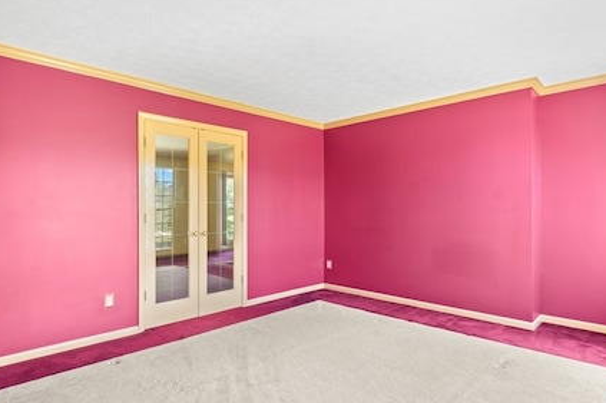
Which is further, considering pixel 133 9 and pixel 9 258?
pixel 9 258

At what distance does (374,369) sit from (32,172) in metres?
3.34

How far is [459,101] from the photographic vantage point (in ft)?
15.8

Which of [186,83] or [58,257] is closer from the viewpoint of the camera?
[58,257]

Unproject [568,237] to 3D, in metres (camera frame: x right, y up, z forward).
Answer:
(2.82, -0.39, 4.48)

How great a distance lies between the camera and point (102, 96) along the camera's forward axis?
3.54 m

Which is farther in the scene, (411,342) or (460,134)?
(460,134)

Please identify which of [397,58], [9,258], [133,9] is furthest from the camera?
[397,58]

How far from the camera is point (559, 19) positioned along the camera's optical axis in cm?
295

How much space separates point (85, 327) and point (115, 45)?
102 inches

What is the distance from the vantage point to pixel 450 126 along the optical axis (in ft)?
16.0

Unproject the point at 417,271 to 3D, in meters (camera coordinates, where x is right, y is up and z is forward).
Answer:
(1.45, -0.91, 5.15)

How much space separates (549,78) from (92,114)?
4.63 m

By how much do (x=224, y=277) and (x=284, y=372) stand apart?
6.50 ft

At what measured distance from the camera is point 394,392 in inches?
109

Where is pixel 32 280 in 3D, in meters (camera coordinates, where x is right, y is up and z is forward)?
(-2.37, -0.69, 3.06)

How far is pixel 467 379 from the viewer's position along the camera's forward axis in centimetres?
305

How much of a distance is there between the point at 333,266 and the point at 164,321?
287 centimetres

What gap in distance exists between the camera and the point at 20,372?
2.76 meters

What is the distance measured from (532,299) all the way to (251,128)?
378 centimetres

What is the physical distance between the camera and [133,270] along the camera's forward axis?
3.77 m

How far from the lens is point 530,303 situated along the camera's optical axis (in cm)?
435

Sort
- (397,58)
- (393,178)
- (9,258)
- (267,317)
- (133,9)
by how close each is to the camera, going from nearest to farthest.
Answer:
(133,9)
(9,258)
(397,58)
(267,317)
(393,178)
